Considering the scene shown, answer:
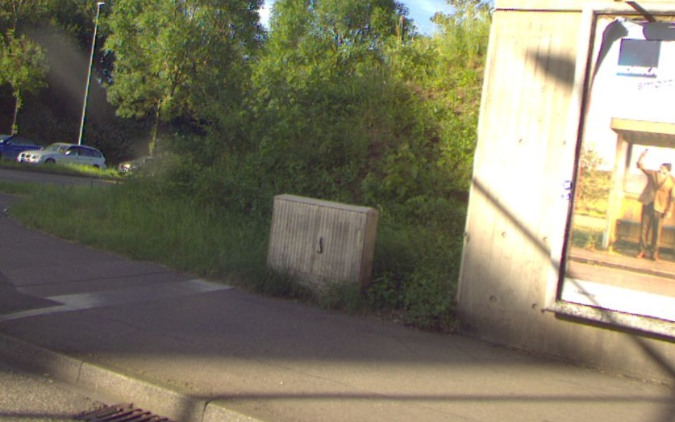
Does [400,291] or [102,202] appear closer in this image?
[400,291]

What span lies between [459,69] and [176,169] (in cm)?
546

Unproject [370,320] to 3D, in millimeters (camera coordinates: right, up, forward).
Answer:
(297, -1015, 7870)

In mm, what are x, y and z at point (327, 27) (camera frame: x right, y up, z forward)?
(-446, 7111, 31885)

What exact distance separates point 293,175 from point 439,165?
225 cm

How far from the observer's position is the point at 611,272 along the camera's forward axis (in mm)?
7353

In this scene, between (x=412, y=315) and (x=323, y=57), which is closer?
(x=412, y=315)

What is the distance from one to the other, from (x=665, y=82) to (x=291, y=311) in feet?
12.9

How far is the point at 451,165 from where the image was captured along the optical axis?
11.3 metres

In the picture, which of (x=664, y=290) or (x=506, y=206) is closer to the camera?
(x=664, y=290)

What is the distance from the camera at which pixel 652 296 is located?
7.19 meters

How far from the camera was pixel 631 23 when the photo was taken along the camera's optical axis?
7.27 m

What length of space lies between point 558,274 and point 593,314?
0.44m

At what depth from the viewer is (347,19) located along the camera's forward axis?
31177 millimetres

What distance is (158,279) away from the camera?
28.2ft

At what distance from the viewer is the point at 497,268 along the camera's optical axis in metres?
7.83

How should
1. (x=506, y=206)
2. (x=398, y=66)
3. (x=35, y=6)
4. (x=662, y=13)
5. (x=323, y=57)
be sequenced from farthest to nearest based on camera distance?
(x=35, y=6) → (x=323, y=57) → (x=398, y=66) → (x=506, y=206) → (x=662, y=13)

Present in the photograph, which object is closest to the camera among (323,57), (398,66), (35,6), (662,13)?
(662,13)

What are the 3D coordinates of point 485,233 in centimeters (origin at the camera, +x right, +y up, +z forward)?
(140, -20, 786)

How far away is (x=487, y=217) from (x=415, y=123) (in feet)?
16.6

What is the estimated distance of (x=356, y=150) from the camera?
11985mm

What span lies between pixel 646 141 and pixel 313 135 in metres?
6.45

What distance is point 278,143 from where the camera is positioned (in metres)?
14.0
